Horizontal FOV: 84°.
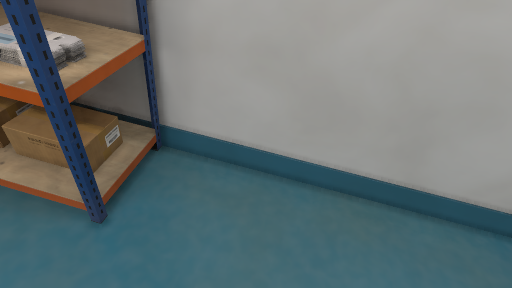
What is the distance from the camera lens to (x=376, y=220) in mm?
1184

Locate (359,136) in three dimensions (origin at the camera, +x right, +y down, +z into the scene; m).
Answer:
(0.396, -0.029, 1.089)

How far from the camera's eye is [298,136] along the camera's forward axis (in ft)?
3.787

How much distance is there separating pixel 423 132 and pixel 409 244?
44.6 centimetres

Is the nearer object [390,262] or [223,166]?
[390,262]

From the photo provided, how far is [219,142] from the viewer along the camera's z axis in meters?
1.257

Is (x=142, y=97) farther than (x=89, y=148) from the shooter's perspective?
Yes

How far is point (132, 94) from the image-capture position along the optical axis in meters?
1.218

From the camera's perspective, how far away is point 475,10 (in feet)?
2.513

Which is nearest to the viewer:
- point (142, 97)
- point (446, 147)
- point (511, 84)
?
point (511, 84)

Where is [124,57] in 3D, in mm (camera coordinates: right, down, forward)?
(-418, -275, 904)

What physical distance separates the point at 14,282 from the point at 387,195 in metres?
1.343

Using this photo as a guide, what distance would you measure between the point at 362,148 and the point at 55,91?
3.309ft

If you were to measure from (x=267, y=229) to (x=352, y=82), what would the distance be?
616 millimetres

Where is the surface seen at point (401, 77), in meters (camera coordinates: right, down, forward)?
(0.469, -0.214, 0.918)

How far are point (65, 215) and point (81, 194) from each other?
0.600ft

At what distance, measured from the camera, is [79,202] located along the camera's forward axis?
954mm

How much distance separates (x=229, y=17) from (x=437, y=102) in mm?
739

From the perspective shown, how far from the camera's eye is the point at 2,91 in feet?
2.307

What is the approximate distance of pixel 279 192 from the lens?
1230 millimetres

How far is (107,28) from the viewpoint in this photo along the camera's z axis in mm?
1014

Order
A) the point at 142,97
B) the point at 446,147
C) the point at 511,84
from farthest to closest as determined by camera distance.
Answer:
the point at 142,97, the point at 446,147, the point at 511,84

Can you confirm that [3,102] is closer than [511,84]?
No
